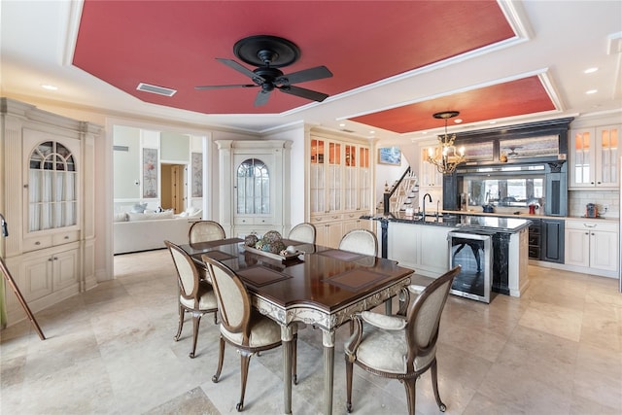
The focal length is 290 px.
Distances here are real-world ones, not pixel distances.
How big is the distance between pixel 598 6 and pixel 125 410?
409 centimetres

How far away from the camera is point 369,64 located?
281 centimetres

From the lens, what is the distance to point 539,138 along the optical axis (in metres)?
5.36

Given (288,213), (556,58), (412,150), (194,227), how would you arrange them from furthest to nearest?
(412,150) > (288,213) > (194,227) > (556,58)

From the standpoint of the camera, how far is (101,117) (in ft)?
14.1

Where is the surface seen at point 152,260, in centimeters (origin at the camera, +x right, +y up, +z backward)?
(-311, -105, -562)

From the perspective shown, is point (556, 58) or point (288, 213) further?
point (288, 213)

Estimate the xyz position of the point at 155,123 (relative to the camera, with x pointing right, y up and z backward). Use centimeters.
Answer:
(-260, 140, -480)

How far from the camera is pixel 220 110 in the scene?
14.7 ft

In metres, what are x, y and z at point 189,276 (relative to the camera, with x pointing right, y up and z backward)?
(-1.03, -0.58, -2.43)

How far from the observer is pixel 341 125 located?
554cm

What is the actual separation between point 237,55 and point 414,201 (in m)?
7.69

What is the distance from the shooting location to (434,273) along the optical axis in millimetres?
4457

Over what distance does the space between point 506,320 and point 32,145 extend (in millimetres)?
5590

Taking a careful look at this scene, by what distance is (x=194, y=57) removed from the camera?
266cm

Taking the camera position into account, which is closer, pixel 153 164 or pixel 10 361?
pixel 10 361

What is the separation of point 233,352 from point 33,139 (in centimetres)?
329

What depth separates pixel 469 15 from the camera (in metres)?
2.02

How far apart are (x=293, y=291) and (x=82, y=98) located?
4.09 m

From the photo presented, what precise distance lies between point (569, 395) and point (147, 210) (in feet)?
32.8

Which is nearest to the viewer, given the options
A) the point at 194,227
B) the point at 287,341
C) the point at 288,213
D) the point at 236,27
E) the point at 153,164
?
the point at 287,341

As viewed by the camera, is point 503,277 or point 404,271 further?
point 503,277

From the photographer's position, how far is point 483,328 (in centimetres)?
290
